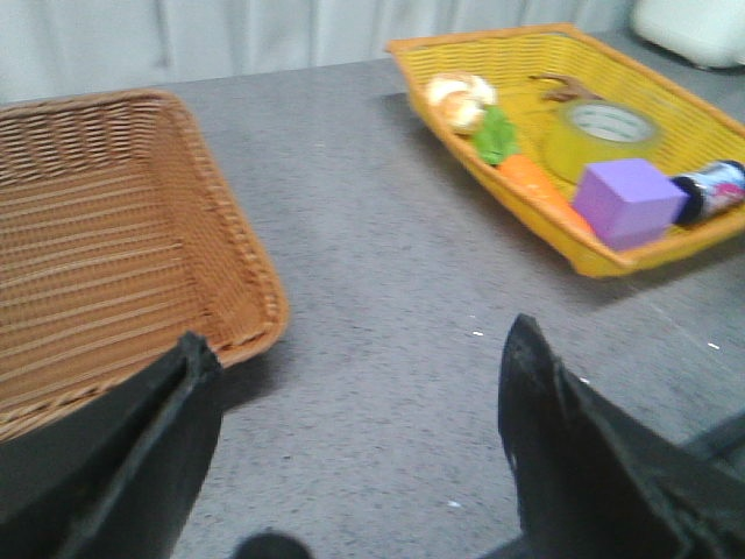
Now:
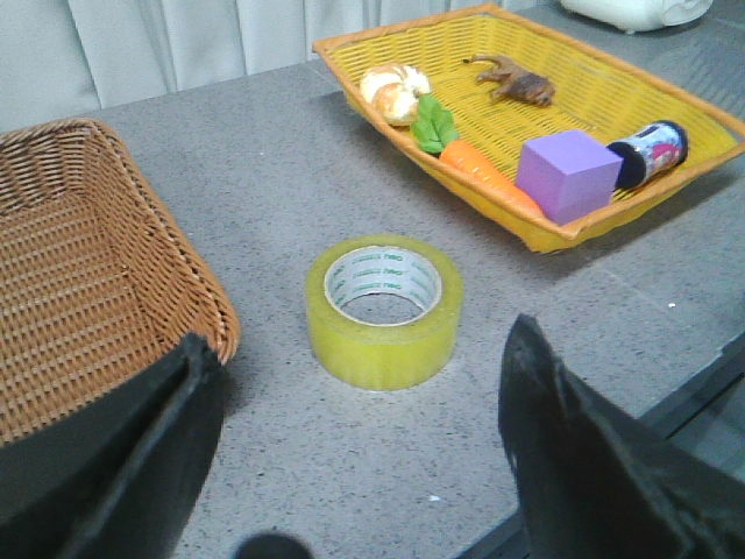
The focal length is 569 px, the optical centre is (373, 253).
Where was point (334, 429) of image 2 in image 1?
[363, 423]
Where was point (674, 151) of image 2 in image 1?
[739, 194]
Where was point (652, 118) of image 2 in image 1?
[718, 156]
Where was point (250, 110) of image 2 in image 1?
[314, 101]
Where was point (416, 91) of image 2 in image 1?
[481, 101]
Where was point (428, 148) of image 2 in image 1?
[488, 159]
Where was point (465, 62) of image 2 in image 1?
[532, 78]
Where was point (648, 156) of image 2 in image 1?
[711, 195]
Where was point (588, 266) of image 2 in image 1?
[632, 296]
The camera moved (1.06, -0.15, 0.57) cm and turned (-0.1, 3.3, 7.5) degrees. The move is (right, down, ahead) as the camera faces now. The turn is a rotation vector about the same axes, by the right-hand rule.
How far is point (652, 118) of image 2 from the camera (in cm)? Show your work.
Match in image 1: (718, 156)
Lens distortion: small
Corrected for the turn = (718, 156) rotated by (0.1, -3.3, -7.5) degrees = (660, 117)
Shift in x = 660 - 652 = 8 px, too small to triangulate
Depth: about 60.8 cm
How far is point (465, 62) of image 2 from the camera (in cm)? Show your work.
Match in image 1: (532, 78)
Lens distortion: small
Corrected for the turn = (532, 78) rotated by (0.1, -3.3, -7.5) degrees = (474, 62)
Shift in x = 474 - 465 = 9 px, too small to triangulate
Depth: about 75.9 cm
